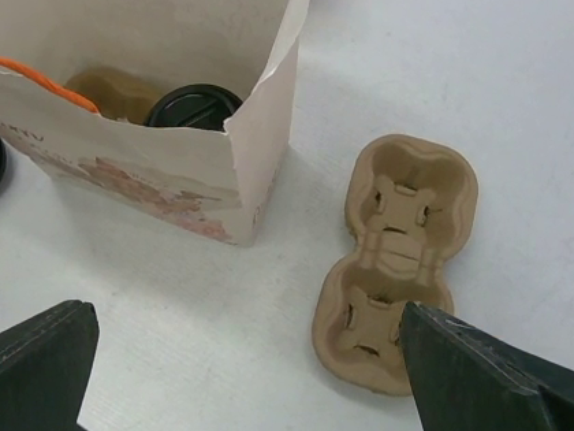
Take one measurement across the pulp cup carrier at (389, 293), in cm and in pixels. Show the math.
Actual size ~ 21.1 cm
Endpoints: (364, 387), (430, 142)
Apparent size = sqrt((430 - 364)**2 + (387 - 142)**2) = 254 px
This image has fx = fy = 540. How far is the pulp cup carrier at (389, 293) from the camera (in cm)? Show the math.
Depth = focal length * actual size / apparent size = 540 * 21.1 / 254 = 44.9 cm
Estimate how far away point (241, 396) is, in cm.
46.0
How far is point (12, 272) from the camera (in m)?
0.49
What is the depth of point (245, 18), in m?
0.35
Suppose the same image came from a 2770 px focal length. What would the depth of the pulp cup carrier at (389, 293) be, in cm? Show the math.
Depth = focal length * actual size / apparent size = 2770 * 21.1 / 254 = 230.1 cm
